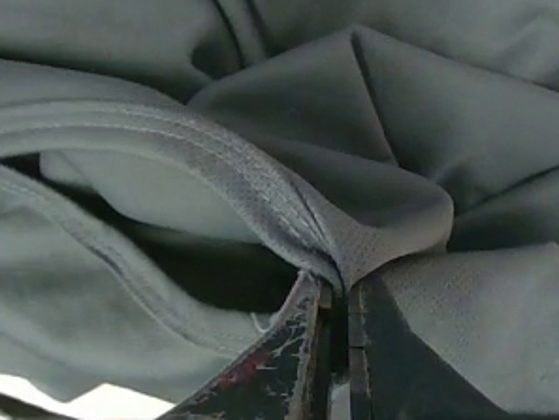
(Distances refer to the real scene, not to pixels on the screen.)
Pixel (386, 144) and pixel (433, 328) are six centimetres apart.
From the viewpoint of this photo, pixel (433, 328) is eighteen centimetres away.
Relative to the camera, pixel (335, 198) sits at a depth of nineteen centimetres.
The z-distance from the camera to pixel (386, 144) is twenty-one centimetres.
As the crow flies, pixel (354, 185) to pixel (36, 343) is thirteen centimetres.
The image puts pixel (36, 343) at a depth of twenty-six centimetres.
